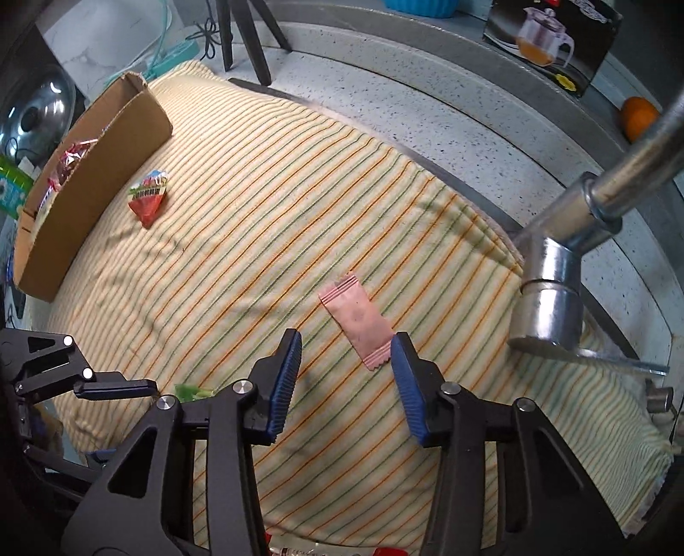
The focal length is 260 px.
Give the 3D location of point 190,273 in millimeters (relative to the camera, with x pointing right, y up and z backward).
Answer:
(-99, -2, -151)

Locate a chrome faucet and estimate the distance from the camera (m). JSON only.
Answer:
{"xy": [555, 273], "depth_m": 0.102}

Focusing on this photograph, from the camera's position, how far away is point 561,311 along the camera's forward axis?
0.093 metres

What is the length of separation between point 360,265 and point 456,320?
0.205 feet

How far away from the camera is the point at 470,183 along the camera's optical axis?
20.0 centimetres

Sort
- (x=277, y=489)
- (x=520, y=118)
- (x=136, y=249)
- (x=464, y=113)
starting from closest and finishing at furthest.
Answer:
(x=277, y=489), (x=136, y=249), (x=520, y=118), (x=464, y=113)

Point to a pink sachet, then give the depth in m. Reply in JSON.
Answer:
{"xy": [357, 323], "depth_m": 0.136}

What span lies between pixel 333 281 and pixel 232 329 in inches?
2.54

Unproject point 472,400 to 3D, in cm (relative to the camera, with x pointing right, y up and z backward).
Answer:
(4.0, -4.0, -6.6)

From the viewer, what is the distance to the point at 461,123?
0.728 ft

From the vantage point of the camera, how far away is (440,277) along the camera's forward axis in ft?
0.466

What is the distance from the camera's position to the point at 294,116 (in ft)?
0.643

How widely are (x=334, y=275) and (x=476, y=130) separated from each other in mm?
218

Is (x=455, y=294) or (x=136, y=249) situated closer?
(x=455, y=294)

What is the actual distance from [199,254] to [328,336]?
0.327ft

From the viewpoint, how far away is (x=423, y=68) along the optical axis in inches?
8.27

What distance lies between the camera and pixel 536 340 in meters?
0.096

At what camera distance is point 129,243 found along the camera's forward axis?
164mm

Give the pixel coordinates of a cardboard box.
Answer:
[94, 188]

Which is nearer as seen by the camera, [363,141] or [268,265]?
[268,265]
